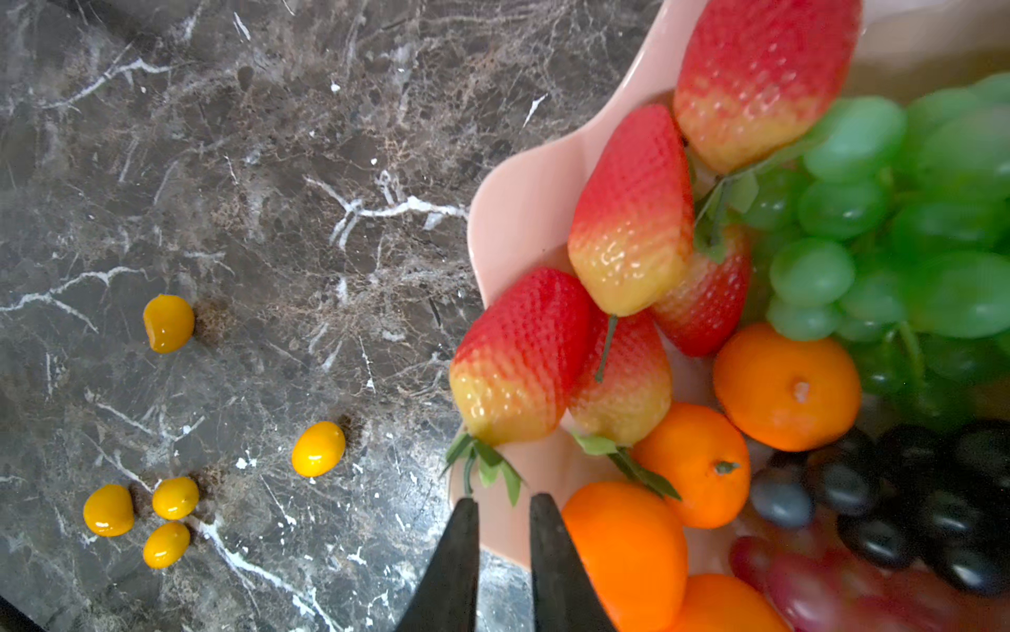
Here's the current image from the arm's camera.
### Suppose the lens is sharp at the distance of the yellow oval fruit near (317, 453). Is the strawberry near (769, 51) blurry from being in front of the focus or behind the focus?
(A) in front of the focus
(B) behind the focus
A

### After a horizontal flip of the image, would the yellow oval fruit near (317, 453) sit on the left side of the strawberry near (769, 51)?
(A) no
(B) yes
A

### Would nudging the camera leftward bring the yellow oval fruit near (317, 453) closer to the middle of the view?
(A) yes
(B) no
A

### Starting at the middle of the photo, does the path to the strawberry near (769, 51) head away from or towards the left border?
(A) away from
(B) towards
A

